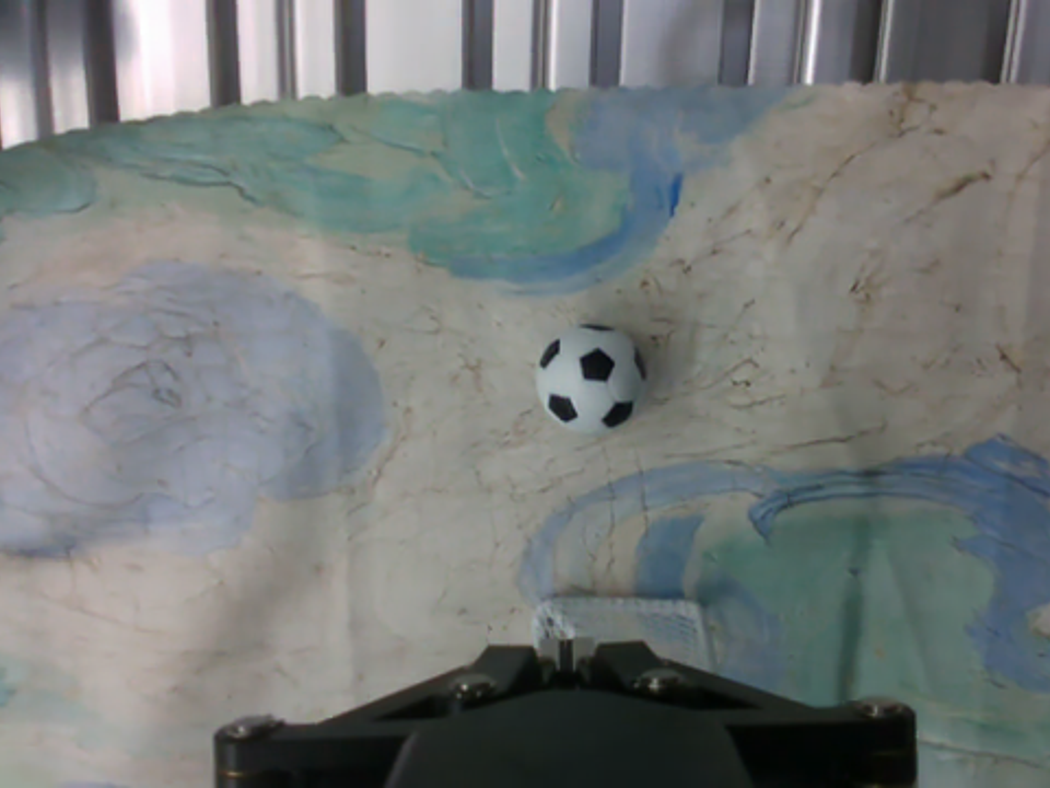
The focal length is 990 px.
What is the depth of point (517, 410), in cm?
33.1
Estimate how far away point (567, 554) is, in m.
0.343
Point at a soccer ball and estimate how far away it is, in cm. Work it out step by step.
Location: (589, 379)
Edges: (537, 378), (644, 378)
Span in pixels = 644 - 537 = 107 px
Actual span: about 3.3 cm
Depth = focal length * actual span / span in pixels = 990 * 3.3 / 107 = 30.5 cm
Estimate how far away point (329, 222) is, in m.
0.316
